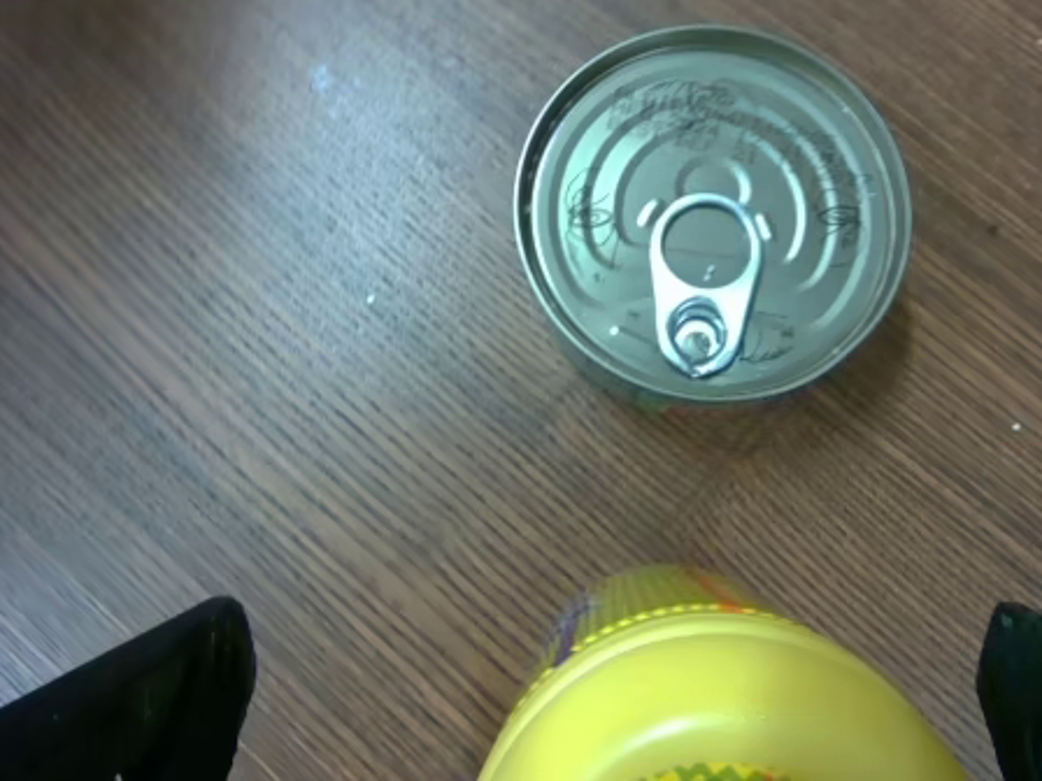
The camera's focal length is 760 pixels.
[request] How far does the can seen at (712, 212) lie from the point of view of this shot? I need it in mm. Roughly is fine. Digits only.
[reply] 145
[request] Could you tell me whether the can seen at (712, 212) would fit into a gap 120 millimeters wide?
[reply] yes
